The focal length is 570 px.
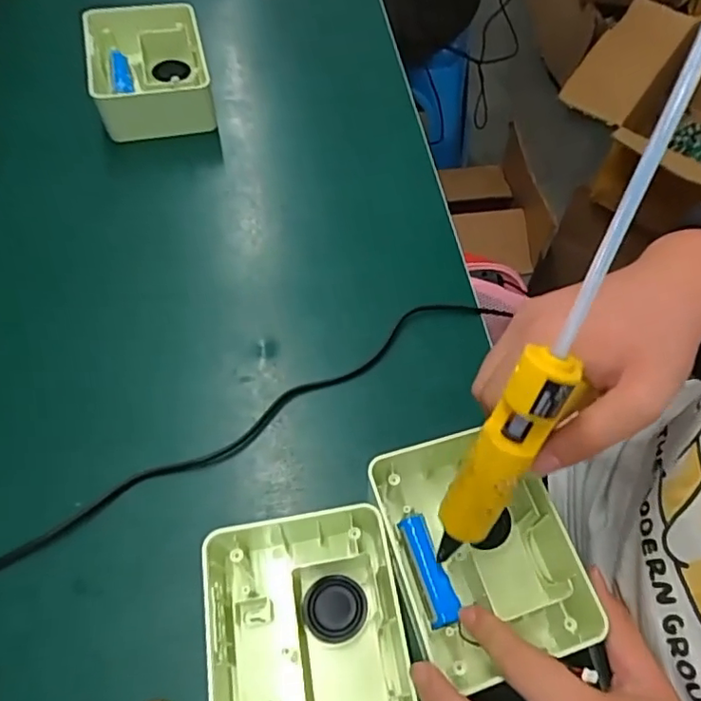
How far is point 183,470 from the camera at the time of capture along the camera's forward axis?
0.406 meters

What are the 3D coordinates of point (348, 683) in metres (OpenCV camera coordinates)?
(-0.001, 0.205, 0.345)

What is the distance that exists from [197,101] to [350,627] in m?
0.482

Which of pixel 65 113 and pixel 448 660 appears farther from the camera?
pixel 65 113

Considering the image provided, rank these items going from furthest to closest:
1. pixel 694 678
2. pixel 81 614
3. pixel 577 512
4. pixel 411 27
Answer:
1. pixel 411 27
2. pixel 577 512
3. pixel 81 614
4. pixel 694 678

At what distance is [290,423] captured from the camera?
0.425m

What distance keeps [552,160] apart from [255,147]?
4.960 ft

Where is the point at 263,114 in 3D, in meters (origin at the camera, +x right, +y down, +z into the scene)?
(-0.089, -0.247, 0.628)

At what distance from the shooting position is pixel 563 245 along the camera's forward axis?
45.00 inches

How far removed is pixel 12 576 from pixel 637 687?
373mm

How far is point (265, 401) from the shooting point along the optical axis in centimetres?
43.6

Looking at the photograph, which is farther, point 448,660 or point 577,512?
point 577,512

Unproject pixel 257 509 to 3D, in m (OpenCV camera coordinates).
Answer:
(-0.061, 0.108, 0.391)

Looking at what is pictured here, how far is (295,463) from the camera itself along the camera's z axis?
40.8 cm

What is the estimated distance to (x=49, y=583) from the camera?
36.5 cm

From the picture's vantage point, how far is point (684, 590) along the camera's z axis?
30.7cm

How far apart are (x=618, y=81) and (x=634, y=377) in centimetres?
83.7

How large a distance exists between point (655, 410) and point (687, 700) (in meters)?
0.169

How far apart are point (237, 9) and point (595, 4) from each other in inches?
48.18

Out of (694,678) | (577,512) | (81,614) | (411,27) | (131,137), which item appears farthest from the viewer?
(411,27)

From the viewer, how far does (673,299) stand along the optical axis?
30.5cm

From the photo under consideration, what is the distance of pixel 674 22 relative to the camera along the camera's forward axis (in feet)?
3.278

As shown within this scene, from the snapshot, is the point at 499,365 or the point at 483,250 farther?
the point at 483,250
